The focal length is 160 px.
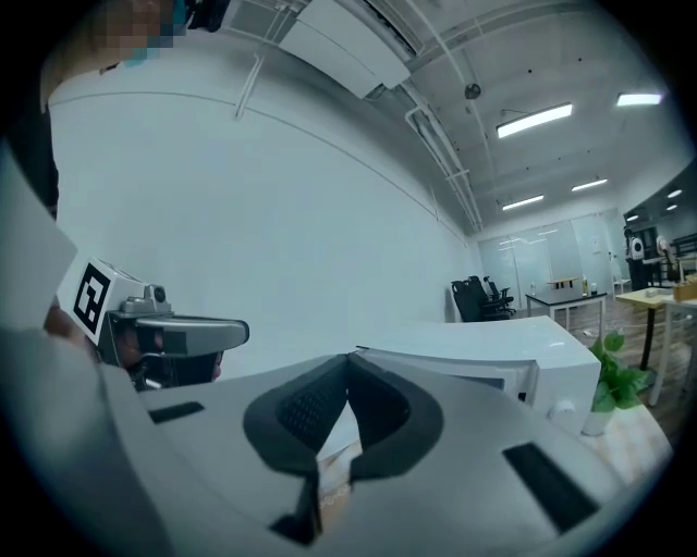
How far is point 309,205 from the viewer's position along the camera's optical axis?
29.55 inches

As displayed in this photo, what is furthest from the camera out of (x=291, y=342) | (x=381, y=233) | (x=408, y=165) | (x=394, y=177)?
(x=408, y=165)

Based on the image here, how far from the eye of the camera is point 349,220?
919 mm

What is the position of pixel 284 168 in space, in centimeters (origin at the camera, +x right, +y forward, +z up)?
(-30.4, 68.2, 53.4)

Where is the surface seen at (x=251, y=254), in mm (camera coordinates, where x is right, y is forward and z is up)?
(-350, 542, 85)

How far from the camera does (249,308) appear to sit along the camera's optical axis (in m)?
0.51

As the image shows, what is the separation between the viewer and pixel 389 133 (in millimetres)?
1778

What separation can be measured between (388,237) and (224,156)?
107.9 centimetres

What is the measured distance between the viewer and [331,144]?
3.068ft

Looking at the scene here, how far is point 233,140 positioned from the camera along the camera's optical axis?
1.686 ft

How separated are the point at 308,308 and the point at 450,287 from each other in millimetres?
2145

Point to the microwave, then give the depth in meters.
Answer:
(490,354), 0.198 meters

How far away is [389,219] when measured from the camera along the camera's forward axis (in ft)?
4.05

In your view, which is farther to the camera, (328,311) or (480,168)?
(480,168)

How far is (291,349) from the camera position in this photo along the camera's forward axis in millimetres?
581

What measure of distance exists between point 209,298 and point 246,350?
0.693ft

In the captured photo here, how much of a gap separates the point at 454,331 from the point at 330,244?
640 mm

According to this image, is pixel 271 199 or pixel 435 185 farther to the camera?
pixel 435 185
